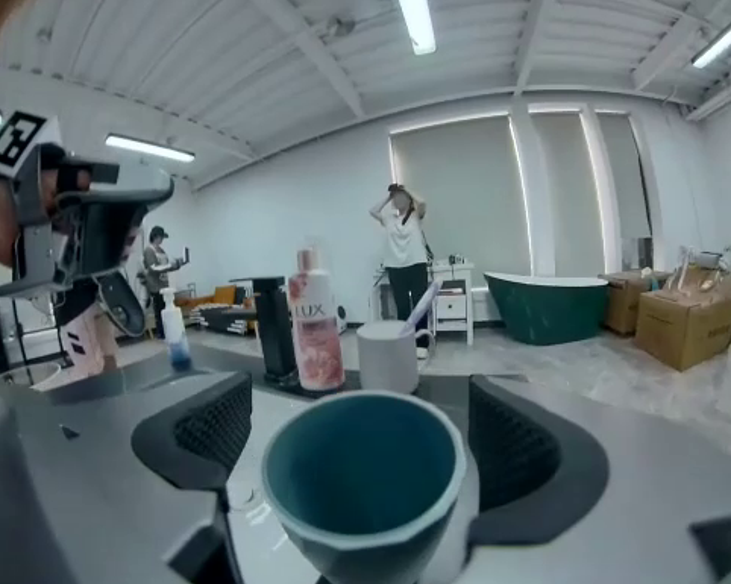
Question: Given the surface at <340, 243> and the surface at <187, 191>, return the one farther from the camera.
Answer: the surface at <187, 191>

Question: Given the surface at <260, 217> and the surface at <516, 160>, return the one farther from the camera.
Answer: the surface at <260, 217>

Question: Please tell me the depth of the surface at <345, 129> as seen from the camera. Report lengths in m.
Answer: ~3.18m

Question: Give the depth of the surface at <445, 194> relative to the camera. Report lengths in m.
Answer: ~3.06m

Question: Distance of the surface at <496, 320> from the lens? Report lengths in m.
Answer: ~2.89m

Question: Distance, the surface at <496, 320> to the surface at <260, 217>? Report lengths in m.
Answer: ~4.33m

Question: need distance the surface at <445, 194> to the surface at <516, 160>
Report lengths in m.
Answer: ~1.18m

